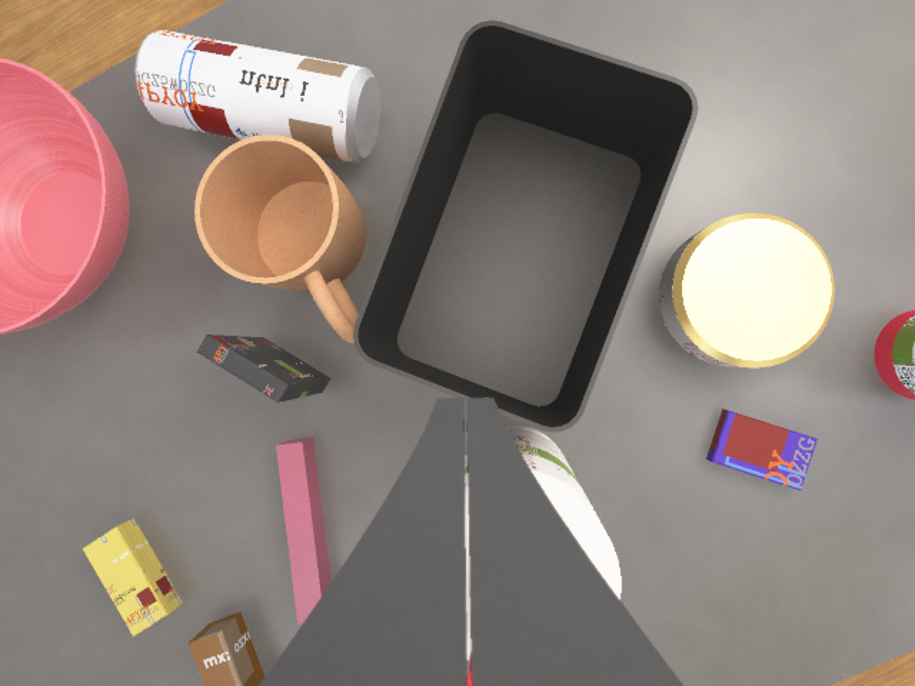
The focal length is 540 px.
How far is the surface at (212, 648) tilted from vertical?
90°
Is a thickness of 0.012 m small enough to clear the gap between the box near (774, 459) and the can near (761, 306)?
yep
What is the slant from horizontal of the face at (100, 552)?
0°
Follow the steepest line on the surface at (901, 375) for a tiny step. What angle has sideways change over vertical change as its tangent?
1°
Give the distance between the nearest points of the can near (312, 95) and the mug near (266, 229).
0.007 m
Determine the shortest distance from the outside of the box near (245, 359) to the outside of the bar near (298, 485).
0.030 m
